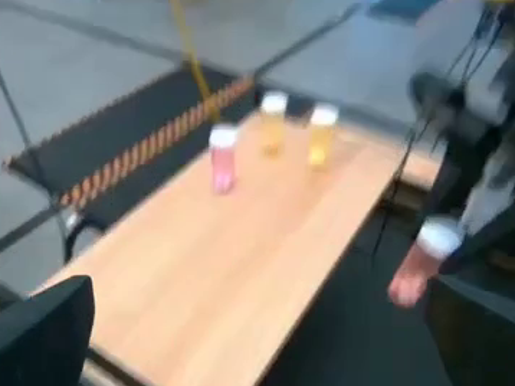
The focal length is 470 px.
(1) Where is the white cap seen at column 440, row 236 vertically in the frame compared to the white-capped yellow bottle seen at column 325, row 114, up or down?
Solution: down
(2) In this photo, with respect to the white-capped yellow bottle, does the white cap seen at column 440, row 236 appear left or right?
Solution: right
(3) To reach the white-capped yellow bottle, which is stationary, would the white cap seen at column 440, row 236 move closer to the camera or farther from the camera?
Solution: farther
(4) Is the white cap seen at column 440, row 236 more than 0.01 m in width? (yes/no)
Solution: yes
